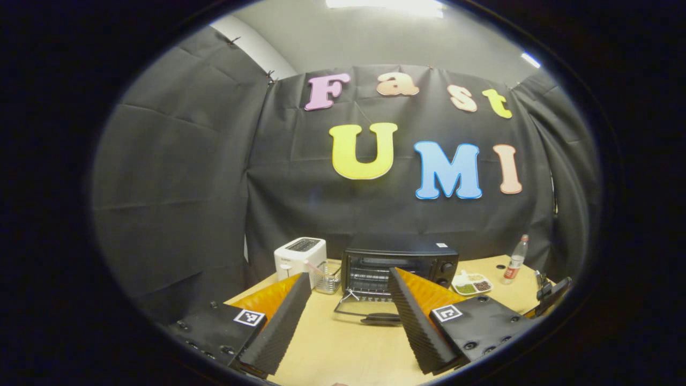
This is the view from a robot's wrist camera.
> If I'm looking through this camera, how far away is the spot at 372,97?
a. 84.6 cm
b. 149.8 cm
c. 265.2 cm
a. 84.6 cm
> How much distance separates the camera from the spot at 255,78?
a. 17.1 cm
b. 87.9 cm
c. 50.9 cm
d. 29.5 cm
b. 87.9 cm
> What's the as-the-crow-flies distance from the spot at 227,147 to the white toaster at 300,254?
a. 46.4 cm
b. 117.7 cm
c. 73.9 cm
c. 73.9 cm
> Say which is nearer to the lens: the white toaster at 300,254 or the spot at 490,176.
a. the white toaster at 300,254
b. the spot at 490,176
a. the white toaster at 300,254
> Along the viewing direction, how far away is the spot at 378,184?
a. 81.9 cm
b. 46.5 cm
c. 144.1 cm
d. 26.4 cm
a. 81.9 cm
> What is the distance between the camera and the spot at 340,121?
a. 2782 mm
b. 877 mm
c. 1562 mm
b. 877 mm
